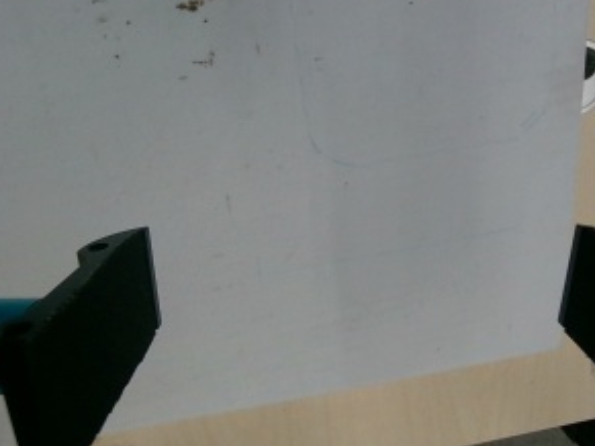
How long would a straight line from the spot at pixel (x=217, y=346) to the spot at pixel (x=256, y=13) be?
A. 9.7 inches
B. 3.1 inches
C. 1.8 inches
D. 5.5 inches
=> A. 9.7 inches
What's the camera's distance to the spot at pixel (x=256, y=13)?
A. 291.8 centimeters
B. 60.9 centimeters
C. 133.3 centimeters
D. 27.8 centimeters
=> D. 27.8 centimeters
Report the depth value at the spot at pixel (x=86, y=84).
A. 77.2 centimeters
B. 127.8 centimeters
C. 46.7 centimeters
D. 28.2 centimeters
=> D. 28.2 centimeters
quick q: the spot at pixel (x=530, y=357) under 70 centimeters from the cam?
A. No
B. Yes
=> B. Yes
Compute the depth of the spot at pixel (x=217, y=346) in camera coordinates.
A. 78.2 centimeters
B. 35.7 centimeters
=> B. 35.7 centimeters
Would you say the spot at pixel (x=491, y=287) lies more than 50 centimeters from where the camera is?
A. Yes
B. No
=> B. No
